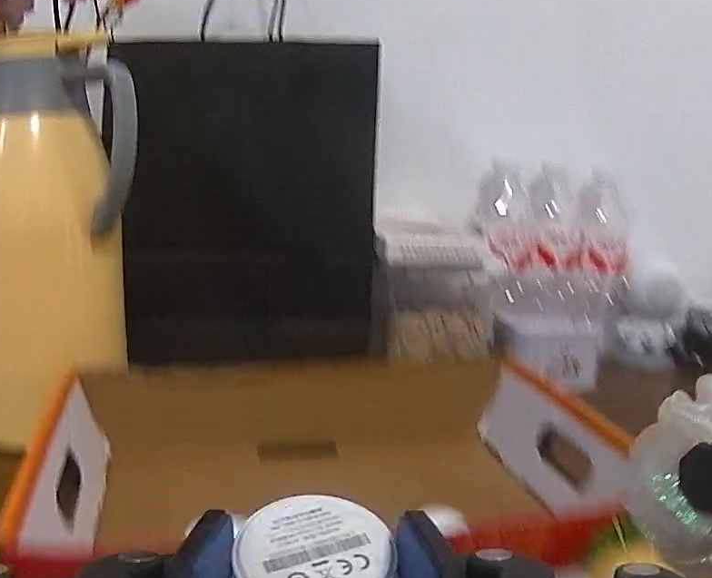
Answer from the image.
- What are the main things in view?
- A yellow jug with a grey handle, a black paper bag, clear bottles, an open cardboard box and a round white disc with a printed label.
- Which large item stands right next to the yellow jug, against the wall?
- The black paper bag
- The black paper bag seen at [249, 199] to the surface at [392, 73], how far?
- around 9.1 inches
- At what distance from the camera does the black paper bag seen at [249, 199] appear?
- around 24.2 inches
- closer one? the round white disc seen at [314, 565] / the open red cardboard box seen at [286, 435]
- the round white disc
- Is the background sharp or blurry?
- Somewhat blurry
